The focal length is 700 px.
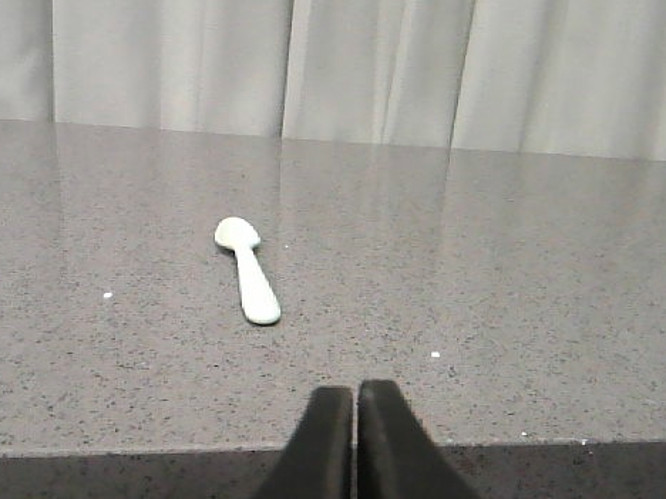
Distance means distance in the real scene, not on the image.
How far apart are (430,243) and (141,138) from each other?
16.08 inches

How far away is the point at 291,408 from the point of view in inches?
13.30

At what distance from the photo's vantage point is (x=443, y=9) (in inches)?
34.53

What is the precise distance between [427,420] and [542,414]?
61mm

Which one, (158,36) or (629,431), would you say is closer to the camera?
(629,431)

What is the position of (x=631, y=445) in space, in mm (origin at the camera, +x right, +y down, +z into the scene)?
(144, 95, 338)

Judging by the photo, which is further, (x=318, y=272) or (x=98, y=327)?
(x=318, y=272)

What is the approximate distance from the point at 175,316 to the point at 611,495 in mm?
253

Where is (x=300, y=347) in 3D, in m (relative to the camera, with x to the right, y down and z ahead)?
(-0.018, 0.055, 0.394)

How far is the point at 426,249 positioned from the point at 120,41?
1.622ft

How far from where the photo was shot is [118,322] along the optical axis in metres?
0.404

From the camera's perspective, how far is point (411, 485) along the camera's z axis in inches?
3.32

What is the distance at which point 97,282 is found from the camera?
451mm

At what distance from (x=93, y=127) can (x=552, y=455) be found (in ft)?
2.256

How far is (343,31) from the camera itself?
2.864 ft

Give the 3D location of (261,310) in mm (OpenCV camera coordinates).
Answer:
(-43, 37, 420)

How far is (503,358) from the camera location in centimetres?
40.2

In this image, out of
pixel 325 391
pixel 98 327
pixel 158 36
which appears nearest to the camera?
pixel 325 391

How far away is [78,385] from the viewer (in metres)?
0.341

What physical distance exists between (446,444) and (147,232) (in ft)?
1.013

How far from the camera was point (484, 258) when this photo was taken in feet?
1.813

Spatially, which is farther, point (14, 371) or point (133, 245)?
point (133, 245)

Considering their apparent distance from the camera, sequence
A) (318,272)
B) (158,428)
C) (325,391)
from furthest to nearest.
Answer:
(318,272) > (158,428) > (325,391)
